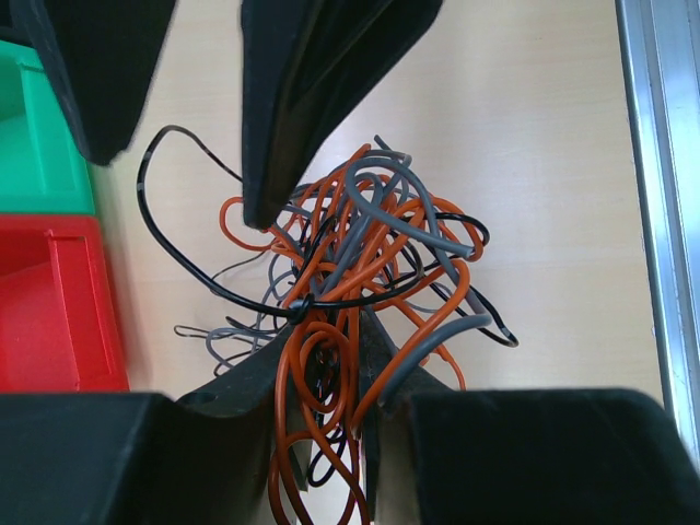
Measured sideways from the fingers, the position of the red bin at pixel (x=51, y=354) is 0.205 meters left.
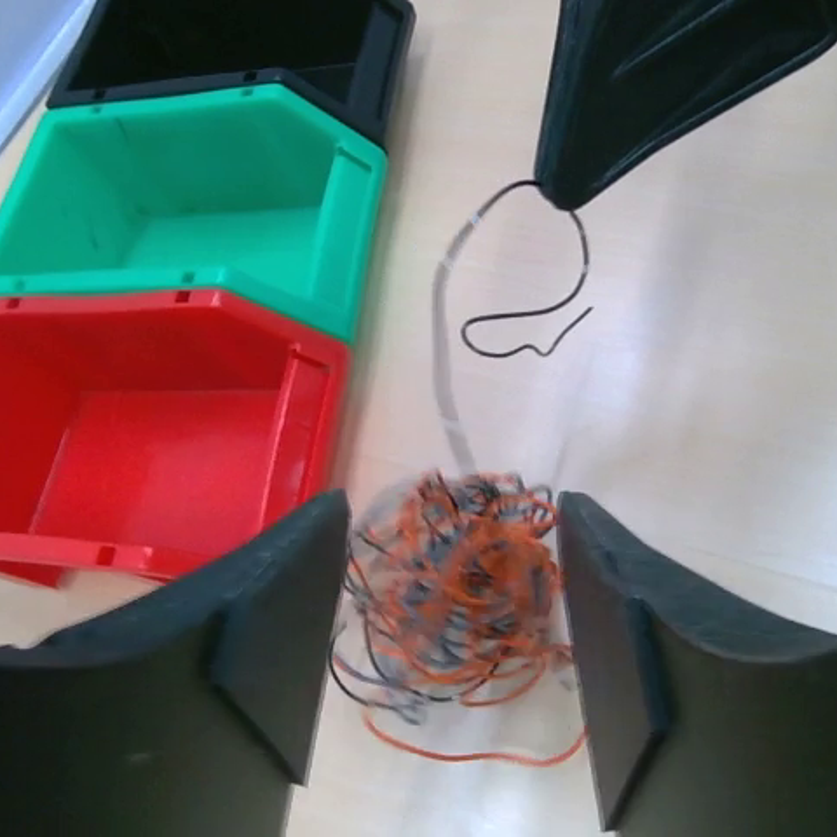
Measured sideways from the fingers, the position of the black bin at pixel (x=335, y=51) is 0.085 meters left.
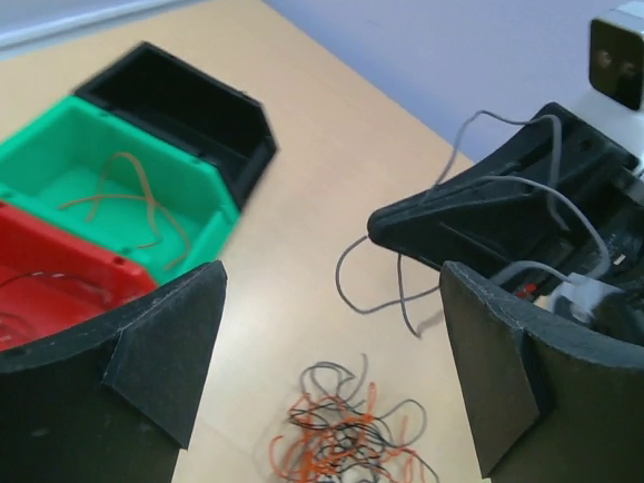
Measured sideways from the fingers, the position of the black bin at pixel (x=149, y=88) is 0.219 meters left.
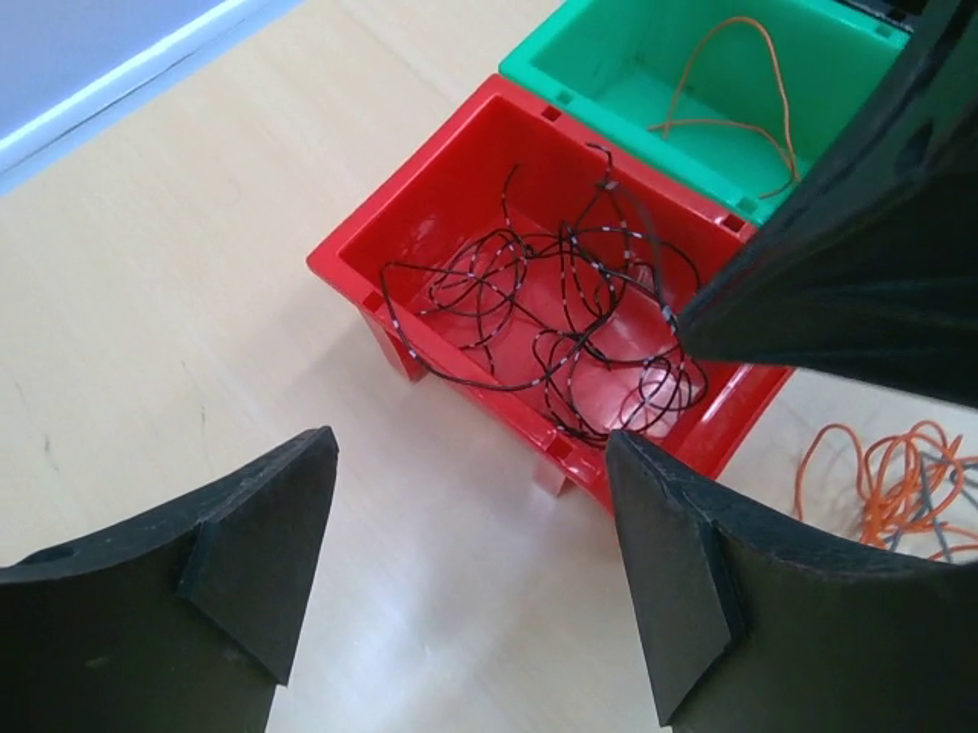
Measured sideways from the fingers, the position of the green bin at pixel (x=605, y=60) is 0.067 meters right.
